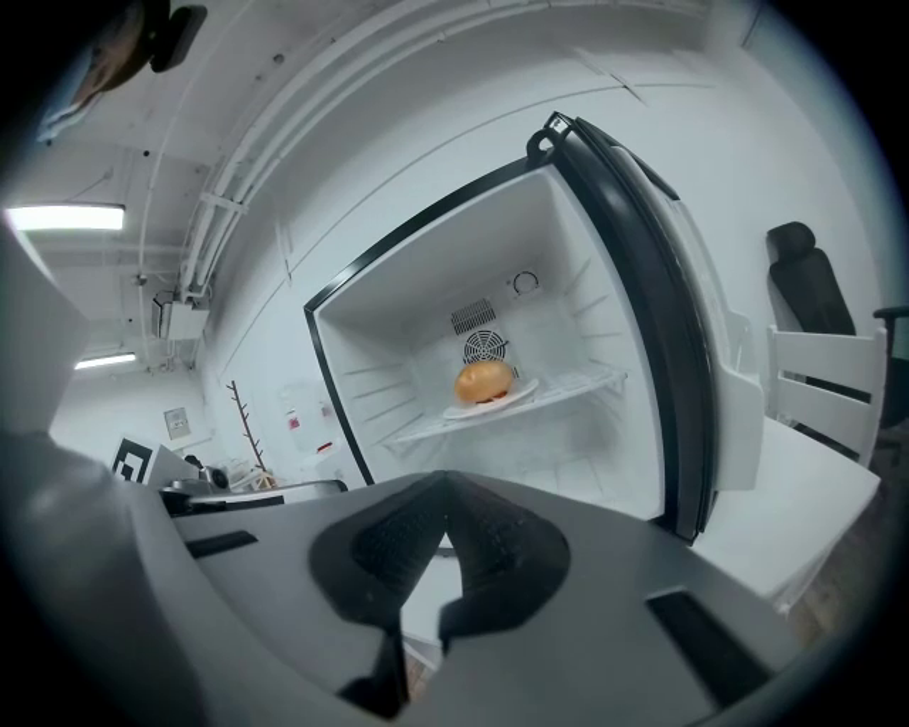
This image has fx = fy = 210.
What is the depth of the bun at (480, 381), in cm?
29.6
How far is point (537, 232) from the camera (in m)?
0.271
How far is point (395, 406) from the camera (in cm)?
39.1
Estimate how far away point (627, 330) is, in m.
0.168
